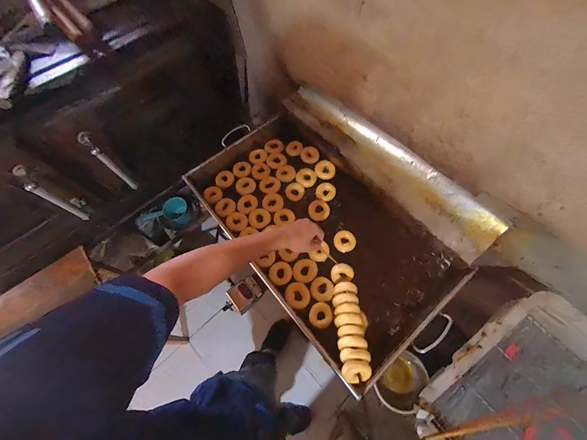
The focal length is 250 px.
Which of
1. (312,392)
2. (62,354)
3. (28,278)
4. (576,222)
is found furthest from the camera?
(312,392)

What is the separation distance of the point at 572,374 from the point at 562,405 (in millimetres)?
86

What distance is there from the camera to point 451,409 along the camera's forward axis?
666 mm

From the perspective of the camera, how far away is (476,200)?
716 millimetres

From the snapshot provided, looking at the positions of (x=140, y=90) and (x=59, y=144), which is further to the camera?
(x=140, y=90)

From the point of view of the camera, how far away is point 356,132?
0.89 meters

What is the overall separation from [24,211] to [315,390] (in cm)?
148.2

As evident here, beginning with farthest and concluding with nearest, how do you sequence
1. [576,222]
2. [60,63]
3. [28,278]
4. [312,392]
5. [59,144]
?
[312,392], [28,278], [59,144], [60,63], [576,222]

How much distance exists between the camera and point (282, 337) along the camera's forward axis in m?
1.51

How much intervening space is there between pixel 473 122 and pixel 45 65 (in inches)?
42.27

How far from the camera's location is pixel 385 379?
0.97 metres

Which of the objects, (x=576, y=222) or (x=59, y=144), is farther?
(x=59, y=144)

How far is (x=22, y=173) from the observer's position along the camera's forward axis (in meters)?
0.76

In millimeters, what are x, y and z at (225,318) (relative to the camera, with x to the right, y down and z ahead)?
(-413, 596, 1520)

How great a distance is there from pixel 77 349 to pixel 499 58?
0.79 meters

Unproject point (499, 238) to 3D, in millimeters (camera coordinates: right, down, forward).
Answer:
(606, 54, 737)

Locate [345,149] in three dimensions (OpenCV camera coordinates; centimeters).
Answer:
(18.9, -25.4, 90.7)

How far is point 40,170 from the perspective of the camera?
78.7 centimetres

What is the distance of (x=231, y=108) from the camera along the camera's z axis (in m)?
1.27

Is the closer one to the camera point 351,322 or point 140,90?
point 351,322

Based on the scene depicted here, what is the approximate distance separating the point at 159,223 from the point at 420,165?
1.45 m

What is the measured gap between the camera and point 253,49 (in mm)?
1099

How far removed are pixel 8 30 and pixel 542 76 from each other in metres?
1.28
